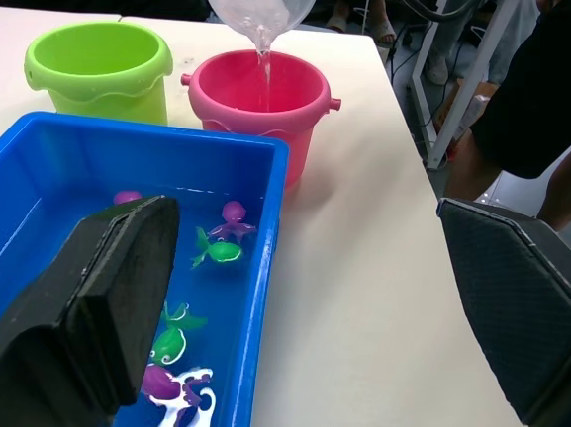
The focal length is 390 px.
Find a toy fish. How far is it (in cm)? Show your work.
Pixel: (222, 251)
Edges: (198, 247), (242, 253)
Apparent size = √((242 - 198)² + (253 - 247)²) = 44 px
Real size ≈ 3.4 cm
Depth = focal length × real size / apparent size = 390 × 3.4 / 44 = 30.1 cm
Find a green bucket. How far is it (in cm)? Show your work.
Pixel: (103, 86)
Edges: (25, 60), (163, 75)
Apparent size = √((163 - 25)² + (75 - 60)²) = 139 px
Real size ≈ 10.2 cm
Depth = focal length × real size / apparent size = 390 × 10.2 / 139 = 28.6 cm
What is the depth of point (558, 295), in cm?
6.0
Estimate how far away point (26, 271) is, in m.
0.27
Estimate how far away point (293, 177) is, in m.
0.34
